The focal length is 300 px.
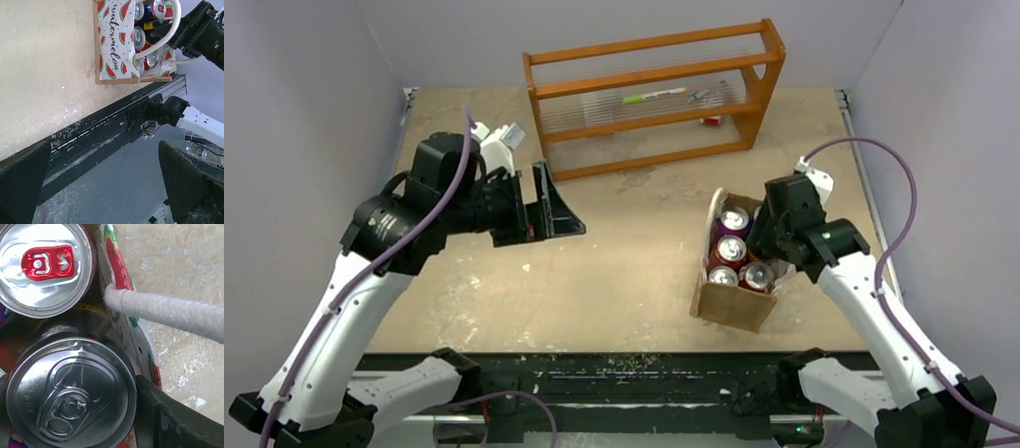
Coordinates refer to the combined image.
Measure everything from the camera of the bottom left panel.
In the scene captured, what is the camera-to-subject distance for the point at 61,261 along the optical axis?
13.8cm

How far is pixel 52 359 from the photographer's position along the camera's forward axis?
11.6 cm

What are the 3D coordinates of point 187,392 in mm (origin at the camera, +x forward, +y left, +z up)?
(299, -73, -55)

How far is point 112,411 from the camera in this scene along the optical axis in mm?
122

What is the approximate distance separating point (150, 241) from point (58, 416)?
7.94 inches

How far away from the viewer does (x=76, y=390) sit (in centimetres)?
11.8

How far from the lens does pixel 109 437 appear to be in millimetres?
124

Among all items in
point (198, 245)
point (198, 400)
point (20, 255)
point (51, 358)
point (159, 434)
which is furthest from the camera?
point (198, 400)

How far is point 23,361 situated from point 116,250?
5.9cm

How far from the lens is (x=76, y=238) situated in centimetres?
13.8

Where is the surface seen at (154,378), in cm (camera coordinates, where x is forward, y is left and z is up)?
(13.8, -1.9, -2.0)

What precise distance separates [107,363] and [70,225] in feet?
0.22

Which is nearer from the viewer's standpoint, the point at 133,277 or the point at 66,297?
the point at 66,297

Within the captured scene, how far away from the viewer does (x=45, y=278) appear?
0.14 m

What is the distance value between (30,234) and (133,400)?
0.287 feet

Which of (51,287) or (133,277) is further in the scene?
(133,277)

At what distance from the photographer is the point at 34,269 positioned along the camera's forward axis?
137 mm

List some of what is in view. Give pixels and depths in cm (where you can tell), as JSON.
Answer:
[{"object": "red-tabbed can", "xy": [39, 261], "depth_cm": 13.7}, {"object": "white rope handle", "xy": [207, 323]}, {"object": "silver-topped beverage can", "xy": [71, 391], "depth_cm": 11.7}]
